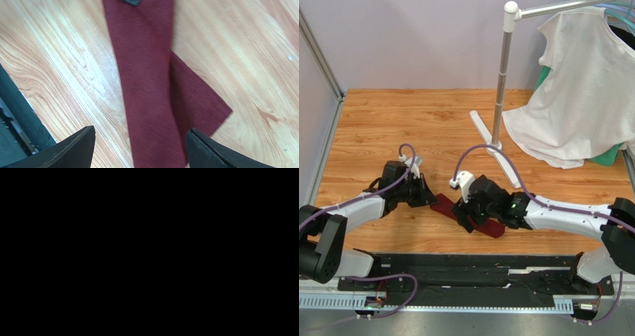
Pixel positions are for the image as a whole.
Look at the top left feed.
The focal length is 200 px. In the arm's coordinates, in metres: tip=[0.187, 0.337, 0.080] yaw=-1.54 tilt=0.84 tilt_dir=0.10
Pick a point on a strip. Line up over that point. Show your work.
Strip: pixel (149, 91)
Spot straight below the gripper: (142, 125)
Gap right in the image ≈ 0.007 m
Gap up in the image ≈ 0.032 m
Image right, in the arm's axes = (cos(yaw), sin(yaw)) = (cos(-1.54), sin(-1.54)) = (0.031, -1.000)
Image up, in the arm's axes = (-sin(yaw), cos(yaw)) = (1.000, 0.031)
Move = gap right * image right + gap up * image up = 0.007 * (0.031, -1.000) + 0.032 * (1.000, 0.031) = (0.032, -0.006) m
New position = tip + move = (0.187, 0.337) + (0.032, -0.006) = (0.219, 0.331) m
Distance to move = sqrt(0.032^2 + (-0.006)^2) = 0.033 m
Already lined up (within 0.02 m)? 0.033 >= 0.02, so no
